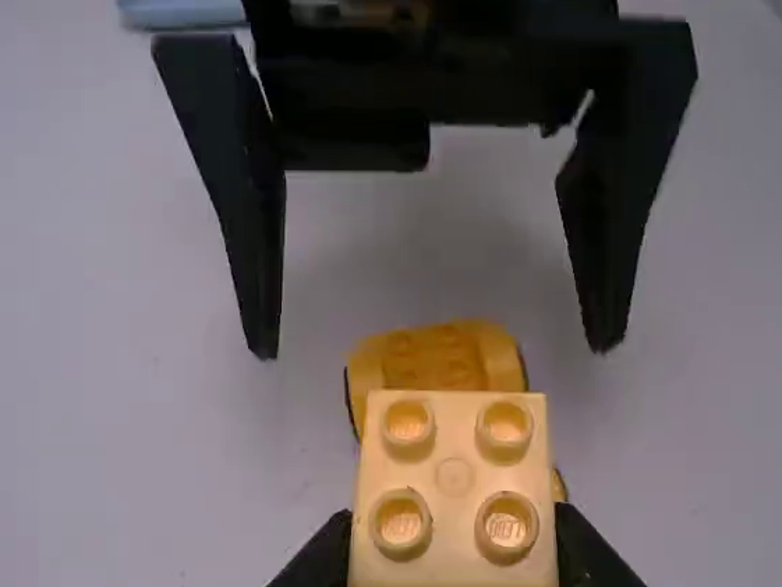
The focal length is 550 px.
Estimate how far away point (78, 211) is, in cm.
27.8
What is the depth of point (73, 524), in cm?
17.8
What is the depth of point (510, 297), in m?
0.232
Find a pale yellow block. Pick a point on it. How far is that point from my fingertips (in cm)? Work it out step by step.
Where the fingertips would meet: pixel (455, 537), depth: about 9.5 cm
Pale yellow block: pixel (455, 568), depth: about 8.0 cm
Forward = object depth - fingertip depth = 8.0 - 9.5 = -1.5 cm
Right of the fingertips: about 0.0 cm
Down from the fingertips: about -0.1 cm
Distance = sqrt(forward^2 + right^2 + down^2) = sqrt((-1.5)^2 + 0.0^2 + (-0.1)^2) = 1.5 cm
